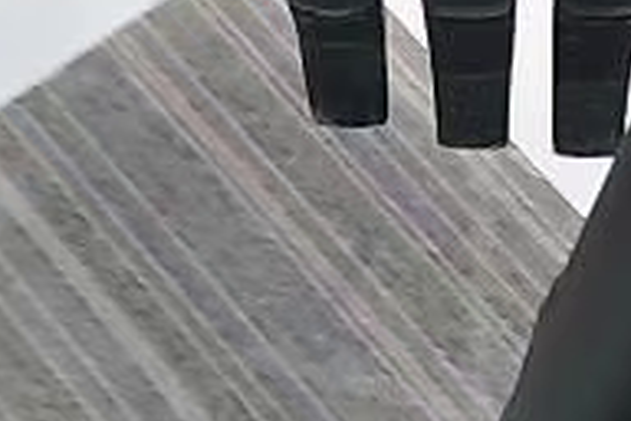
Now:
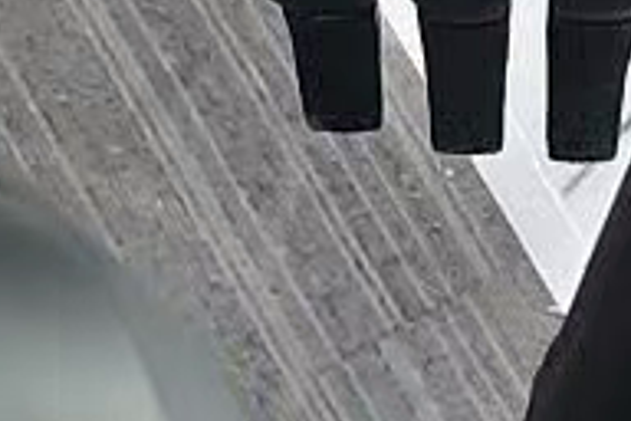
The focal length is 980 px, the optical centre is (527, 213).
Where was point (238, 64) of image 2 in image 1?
[409, 232]
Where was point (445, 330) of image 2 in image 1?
out of view
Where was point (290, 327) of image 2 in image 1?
out of view
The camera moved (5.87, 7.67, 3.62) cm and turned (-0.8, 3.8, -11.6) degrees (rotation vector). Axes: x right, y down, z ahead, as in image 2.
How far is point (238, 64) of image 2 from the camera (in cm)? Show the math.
In image 1: (409, 232)
Lens distortion: small
With the camera's turn undone = (409, 232) rotated by (0.8, -3.8, 11.6) degrees = (343, 188)
Shift in y = 188 - 64 = 124 px
Pixels from centre = 188 - 213 = -25 px
Depth = (focal length · move down - pixels from centre · move ahead) / shift = (980 · 7.67 - (-25) · 3.62) / 124 = (7516.6 - (-90.5)) / 124 = 7607.1 / 124 = 61.3 cm
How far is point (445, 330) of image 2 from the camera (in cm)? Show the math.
In image 1: out of view, so can't triangulate
Depth ≈ 59.6 cm
